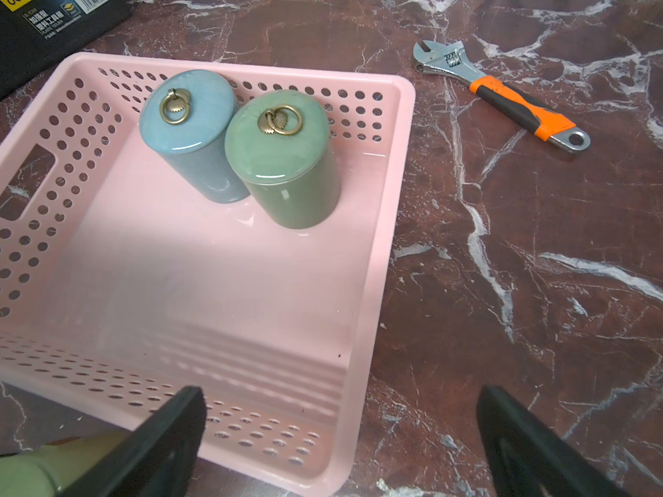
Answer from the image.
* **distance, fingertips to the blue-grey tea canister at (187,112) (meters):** 0.216
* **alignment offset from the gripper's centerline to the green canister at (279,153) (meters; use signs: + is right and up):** -0.043, 0.046
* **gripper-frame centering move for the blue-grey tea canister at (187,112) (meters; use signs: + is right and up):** -0.116, 0.068
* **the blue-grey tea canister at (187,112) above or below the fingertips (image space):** above
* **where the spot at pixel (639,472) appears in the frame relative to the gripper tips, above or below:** below
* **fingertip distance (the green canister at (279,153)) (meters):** 0.154
